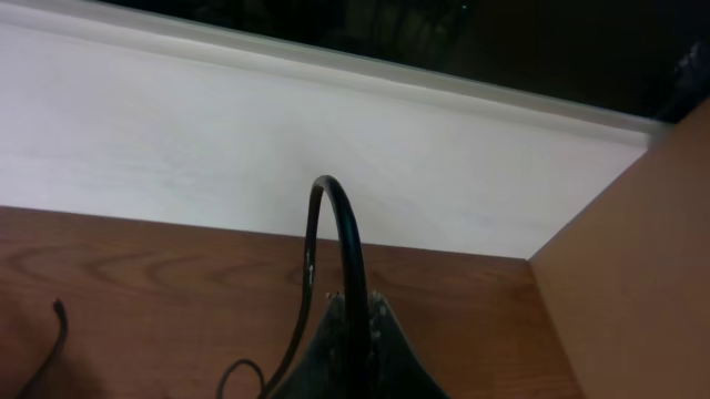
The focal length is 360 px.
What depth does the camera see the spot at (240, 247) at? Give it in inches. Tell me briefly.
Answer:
The spot at (240, 247) sits about 27 inches away.
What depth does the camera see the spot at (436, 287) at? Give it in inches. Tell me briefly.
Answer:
The spot at (436, 287) sits about 29 inches away.
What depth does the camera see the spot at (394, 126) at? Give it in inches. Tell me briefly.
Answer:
The spot at (394, 126) sits about 22 inches away.
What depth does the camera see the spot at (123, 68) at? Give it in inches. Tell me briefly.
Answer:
The spot at (123, 68) sits about 18 inches away.
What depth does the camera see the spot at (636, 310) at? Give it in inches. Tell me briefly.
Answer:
The spot at (636, 310) sits about 23 inches away.
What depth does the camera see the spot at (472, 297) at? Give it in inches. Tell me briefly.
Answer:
The spot at (472, 297) sits about 30 inches away.
